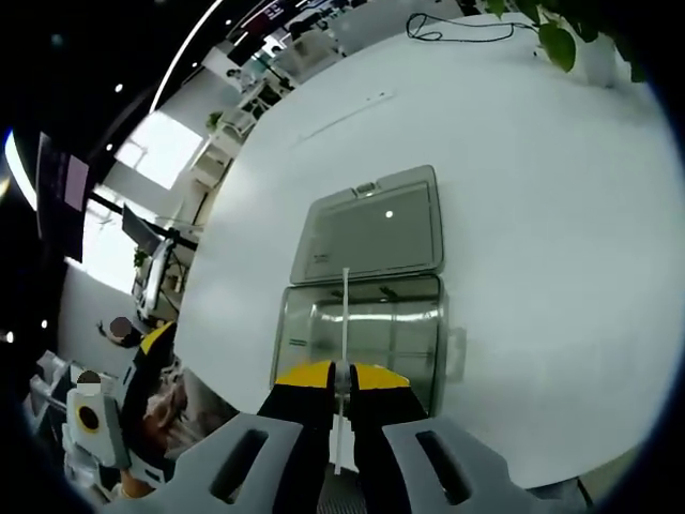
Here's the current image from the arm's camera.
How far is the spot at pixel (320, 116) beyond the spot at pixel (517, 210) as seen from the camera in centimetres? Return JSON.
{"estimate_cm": 32.5}

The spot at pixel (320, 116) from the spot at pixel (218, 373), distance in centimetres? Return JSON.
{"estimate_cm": 62.6}

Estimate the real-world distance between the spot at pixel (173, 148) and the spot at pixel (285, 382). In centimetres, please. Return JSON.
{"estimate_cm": 563.1}

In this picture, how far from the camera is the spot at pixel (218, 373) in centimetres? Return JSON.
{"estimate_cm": 35.0}

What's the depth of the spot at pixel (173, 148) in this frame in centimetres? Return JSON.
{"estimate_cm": 347.2}

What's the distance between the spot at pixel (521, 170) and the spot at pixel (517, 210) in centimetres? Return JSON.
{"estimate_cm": 5.2}

